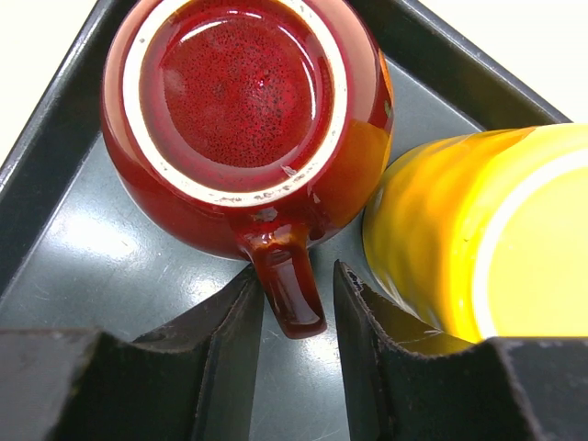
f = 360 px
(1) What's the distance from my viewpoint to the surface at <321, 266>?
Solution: 179 millimetres
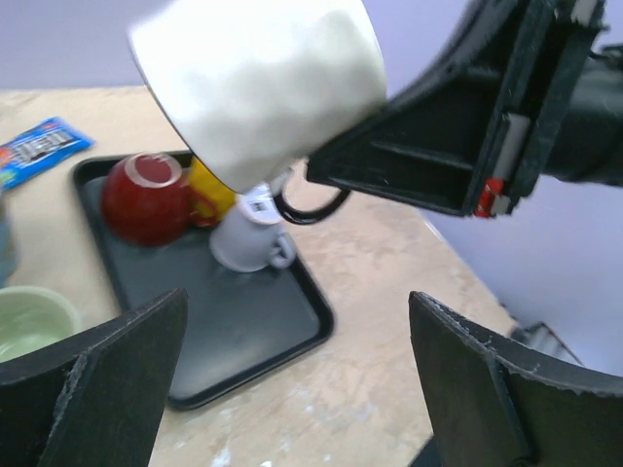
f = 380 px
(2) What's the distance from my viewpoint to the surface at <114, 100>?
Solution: 594 millimetres
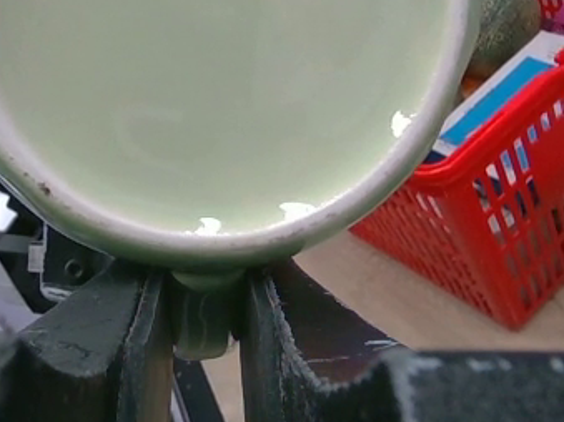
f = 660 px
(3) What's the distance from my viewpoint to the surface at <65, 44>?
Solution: 80 millimetres
